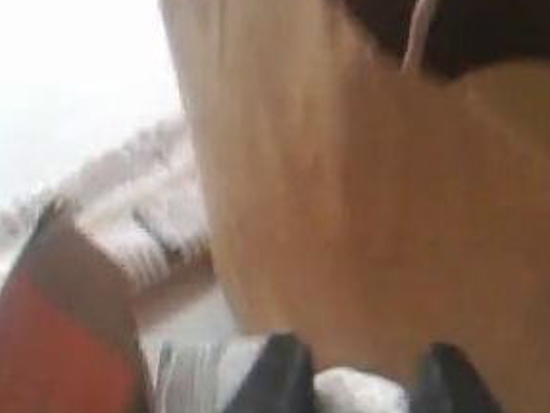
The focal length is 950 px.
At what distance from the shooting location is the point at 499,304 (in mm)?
224

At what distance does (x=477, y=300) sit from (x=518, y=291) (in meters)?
0.015

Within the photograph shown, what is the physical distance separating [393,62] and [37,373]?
170mm

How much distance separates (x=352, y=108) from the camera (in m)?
0.213

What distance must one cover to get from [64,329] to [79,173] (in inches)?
7.40

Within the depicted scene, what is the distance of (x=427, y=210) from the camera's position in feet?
0.714

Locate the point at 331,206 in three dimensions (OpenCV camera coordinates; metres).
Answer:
(0.015, 0.000, 0.250)

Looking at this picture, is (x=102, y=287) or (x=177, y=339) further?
(x=177, y=339)

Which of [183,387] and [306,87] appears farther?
[183,387]

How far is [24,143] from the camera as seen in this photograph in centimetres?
55.3

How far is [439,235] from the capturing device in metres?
0.220

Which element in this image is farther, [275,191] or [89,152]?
[89,152]

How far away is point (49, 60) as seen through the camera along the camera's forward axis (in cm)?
59.0

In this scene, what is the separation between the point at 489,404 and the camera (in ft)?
0.327

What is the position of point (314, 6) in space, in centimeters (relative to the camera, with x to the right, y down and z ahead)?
(0.9, -4.4, 20.5)

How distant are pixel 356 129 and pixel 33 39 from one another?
1.410 feet

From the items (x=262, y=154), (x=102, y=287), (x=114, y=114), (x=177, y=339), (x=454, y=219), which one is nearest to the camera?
(x=454, y=219)

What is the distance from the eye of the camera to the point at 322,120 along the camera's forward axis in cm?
22.7

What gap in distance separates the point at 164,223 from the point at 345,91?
0.899ft

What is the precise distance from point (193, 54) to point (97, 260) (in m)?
0.088

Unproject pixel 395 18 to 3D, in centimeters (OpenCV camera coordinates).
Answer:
(5.2, -8.2, 40.6)

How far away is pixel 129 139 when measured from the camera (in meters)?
0.516

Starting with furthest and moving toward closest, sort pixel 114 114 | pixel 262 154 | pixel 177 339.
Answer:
pixel 114 114 → pixel 177 339 → pixel 262 154
